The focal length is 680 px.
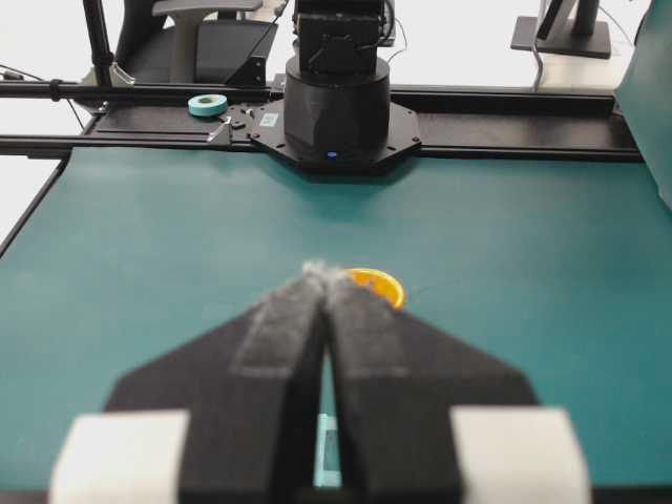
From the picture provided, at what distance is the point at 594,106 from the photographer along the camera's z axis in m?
0.735

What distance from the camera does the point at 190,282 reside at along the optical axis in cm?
49.0

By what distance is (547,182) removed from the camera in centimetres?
63.0

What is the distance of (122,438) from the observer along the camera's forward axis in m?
0.080

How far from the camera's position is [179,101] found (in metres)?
0.760

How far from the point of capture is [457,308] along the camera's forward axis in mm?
464

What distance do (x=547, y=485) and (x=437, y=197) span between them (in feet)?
1.753

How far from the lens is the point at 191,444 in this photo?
7.9cm

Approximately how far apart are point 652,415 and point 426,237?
8.51 inches

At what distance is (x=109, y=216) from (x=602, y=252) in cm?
39.7

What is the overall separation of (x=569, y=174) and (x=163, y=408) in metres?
0.617

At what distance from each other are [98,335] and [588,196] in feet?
1.401

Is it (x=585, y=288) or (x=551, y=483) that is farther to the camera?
(x=585, y=288)

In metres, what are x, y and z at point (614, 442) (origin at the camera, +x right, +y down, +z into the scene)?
(0.154, 0.098, 0.371)

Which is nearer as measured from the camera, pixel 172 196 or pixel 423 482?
pixel 423 482

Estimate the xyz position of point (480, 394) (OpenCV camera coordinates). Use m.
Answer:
(0.019, 0.017, 0.089)

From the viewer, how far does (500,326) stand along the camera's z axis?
17.73 inches

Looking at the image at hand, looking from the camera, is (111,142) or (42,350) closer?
(42,350)

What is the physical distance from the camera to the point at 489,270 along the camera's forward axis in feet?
1.661

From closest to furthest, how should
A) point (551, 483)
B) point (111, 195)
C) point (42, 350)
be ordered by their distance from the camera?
point (551, 483), point (42, 350), point (111, 195)

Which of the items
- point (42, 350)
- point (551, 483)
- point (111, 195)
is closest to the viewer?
point (551, 483)

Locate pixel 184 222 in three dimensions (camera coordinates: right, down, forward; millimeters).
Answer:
(-121, -33, 561)
